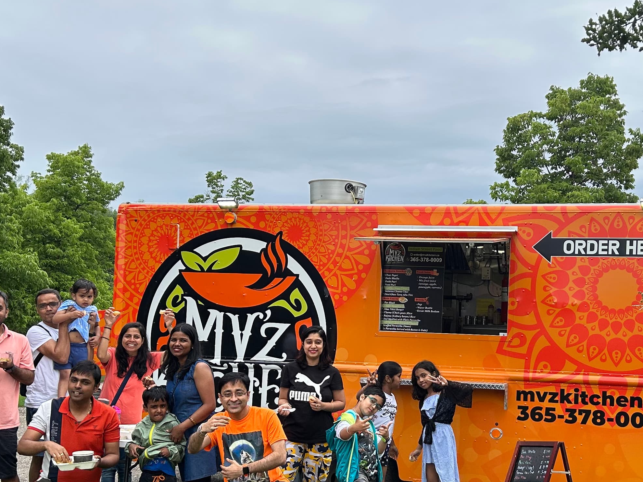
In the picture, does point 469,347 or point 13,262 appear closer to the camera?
point 469,347

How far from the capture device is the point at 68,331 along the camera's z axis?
301 inches

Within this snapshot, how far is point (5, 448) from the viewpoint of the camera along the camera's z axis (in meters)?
6.74

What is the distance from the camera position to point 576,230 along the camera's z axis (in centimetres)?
749

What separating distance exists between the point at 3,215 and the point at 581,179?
15.3 metres

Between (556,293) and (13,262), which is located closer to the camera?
(556,293)

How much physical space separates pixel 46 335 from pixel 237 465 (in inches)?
106

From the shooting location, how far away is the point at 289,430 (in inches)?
268

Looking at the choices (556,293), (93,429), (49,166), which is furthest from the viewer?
(49,166)

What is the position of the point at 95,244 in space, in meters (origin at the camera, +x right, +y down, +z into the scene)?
(-7.38, 0.19, 28.91)

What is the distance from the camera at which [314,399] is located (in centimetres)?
671

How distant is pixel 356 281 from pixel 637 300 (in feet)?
8.78

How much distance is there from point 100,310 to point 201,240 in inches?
57.0

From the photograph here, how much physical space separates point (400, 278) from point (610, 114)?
17.9 m

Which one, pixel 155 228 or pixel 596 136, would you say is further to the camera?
pixel 596 136

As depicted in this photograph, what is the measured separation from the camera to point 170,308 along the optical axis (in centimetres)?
877

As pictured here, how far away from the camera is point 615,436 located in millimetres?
7111

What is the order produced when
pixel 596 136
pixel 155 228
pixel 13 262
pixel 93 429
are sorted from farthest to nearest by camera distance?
pixel 596 136
pixel 13 262
pixel 155 228
pixel 93 429

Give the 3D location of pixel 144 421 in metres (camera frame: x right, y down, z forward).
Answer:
(-1.34, 1.39, 6.54)

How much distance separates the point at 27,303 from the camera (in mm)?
20679

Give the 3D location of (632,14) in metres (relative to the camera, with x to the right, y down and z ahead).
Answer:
(2.03, -1.48, 5.41)

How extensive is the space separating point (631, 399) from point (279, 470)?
3236mm

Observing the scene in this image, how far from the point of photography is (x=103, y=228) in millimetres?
28535
